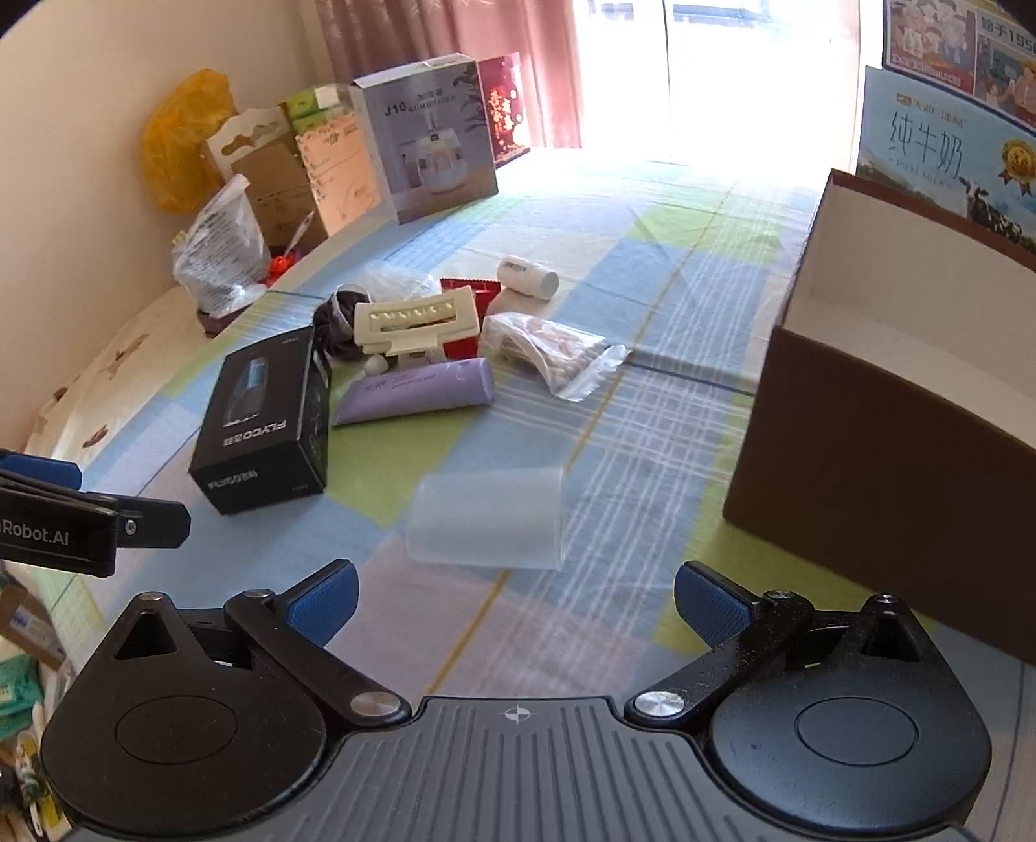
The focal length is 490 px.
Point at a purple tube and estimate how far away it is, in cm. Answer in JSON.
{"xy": [454, 384], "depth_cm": 28.6}
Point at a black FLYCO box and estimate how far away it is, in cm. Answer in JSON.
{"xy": [260, 448], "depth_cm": 24.4}
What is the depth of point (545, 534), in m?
0.234
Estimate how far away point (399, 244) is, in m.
0.484
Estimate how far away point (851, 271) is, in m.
0.290
